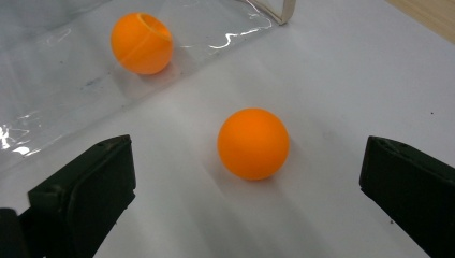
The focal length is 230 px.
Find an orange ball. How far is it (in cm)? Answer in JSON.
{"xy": [253, 143], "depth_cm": 11.8}
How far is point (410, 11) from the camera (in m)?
0.236
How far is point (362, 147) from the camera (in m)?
0.152
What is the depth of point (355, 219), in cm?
13.3
